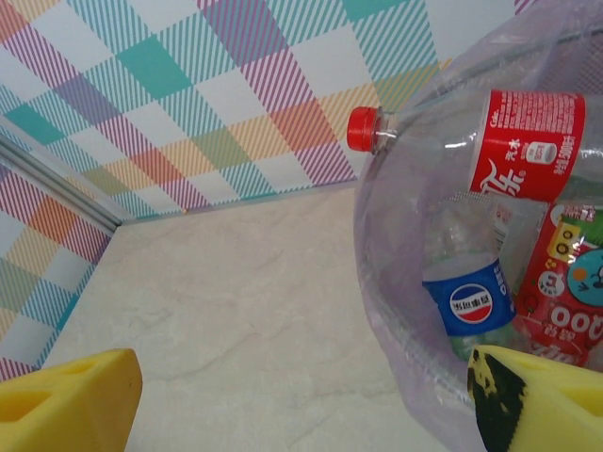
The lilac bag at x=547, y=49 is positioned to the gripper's right.
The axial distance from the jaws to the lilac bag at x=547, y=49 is 200 millimetres.
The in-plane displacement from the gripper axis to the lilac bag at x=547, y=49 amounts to 162 millimetres to the right and 71 millimetres up.
